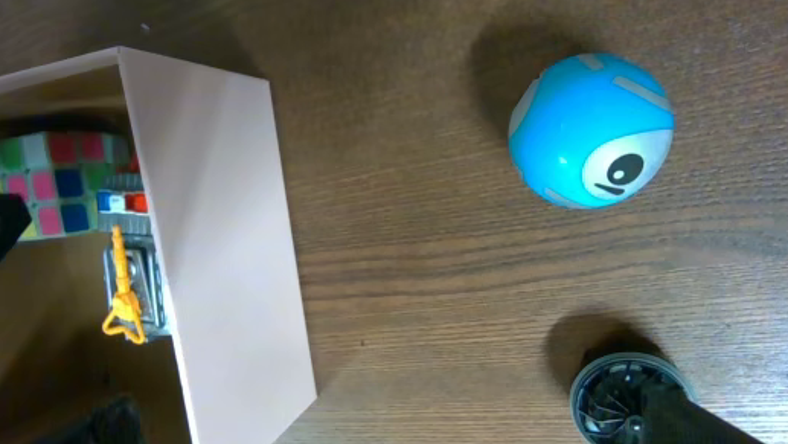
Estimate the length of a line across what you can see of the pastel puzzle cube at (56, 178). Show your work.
Real size ≈ 5.5 cm
Edge pixels: (50, 132), (64, 235)
Size in the image = sqrt((64 - 50)^2 + (235 - 132)^2) = 104 px
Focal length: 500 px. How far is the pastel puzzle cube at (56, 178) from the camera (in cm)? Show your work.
Depth = focal length * real size / size in the image = 500 * 5.5 / 104 = 26.4 cm
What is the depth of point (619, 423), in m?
0.219
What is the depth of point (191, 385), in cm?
20.0
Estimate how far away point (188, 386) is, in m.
0.198
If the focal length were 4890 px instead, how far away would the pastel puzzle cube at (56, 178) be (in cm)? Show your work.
Depth = focal length * real size / size in the image = 4890 * 5.5 / 104 = 258.6 cm
